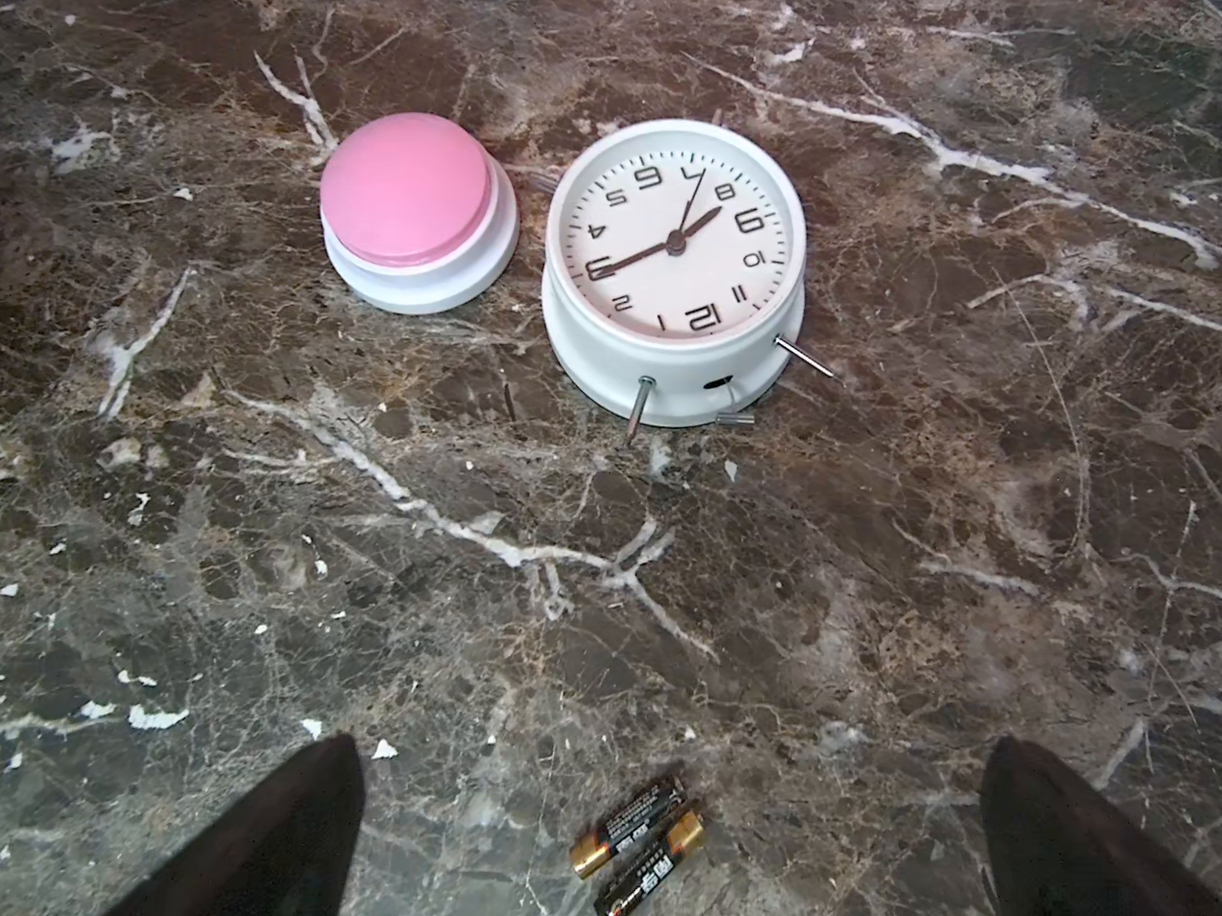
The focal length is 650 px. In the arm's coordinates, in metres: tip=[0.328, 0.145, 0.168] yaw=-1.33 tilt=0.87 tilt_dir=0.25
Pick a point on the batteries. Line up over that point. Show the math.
Batteries: pixel (636, 851)
Spot straight below the gripper: (662, 735)
Offset right in the picture ≈ -0.008 m
Offset up in the picture ≈ -0.034 m
Picture right, in the arm's axes = (cos(yaw), sin(yaw)) = (cos(-1.33), sin(-1.33)) = (0.238, -0.971)
Picture up, in the arm's axes = (-sin(yaw), cos(yaw)) = (0.971, 0.238)
Move = offset right × picture right + offset up × picture up = -0.008 × (0.238, -0.971) + (-0.034) × (0.971, 0.238) = (-0.035, 0.000) m
New position = tip + move = (0.328, 0.145) + (-0.035, 0.000) = (0.293, 0.145) m
Distance to move = √((-0.035)² + 0.000²) = 0.035 m
Lined up before the move (within 0.02 m)? 0.035 ≥ 0.02, so no
